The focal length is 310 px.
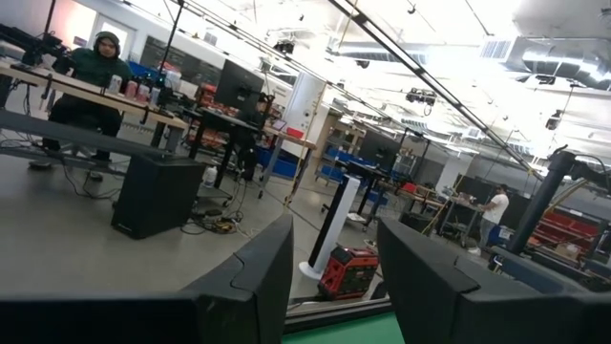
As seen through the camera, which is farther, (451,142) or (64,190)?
(451,142)

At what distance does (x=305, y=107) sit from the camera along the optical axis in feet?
13.664

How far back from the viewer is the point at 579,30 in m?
2.656

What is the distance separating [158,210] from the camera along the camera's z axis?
1989 mm

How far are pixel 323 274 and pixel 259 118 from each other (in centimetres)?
172.5

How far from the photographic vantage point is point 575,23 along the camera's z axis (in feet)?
8.547

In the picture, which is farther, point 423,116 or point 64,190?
point 423,116

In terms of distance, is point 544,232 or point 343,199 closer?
point 343,199

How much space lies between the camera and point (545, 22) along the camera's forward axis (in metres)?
2.727

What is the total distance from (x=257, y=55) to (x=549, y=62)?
359.5 cm

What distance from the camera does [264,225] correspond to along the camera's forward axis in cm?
283.0

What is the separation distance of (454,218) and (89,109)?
14.747ft

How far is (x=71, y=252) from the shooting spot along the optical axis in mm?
1581

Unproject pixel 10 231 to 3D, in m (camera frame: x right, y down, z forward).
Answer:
(-1.535, 0.295, 1.581)

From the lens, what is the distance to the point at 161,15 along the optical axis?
372.3 centimetres

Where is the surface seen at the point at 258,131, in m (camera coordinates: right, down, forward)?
(-0.494, -0.426, 3.057)

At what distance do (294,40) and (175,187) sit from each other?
3.451m

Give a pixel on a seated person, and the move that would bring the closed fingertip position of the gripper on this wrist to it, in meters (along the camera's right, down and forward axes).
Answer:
(91, 71), offset (-1.571, -0.762, 2.089)
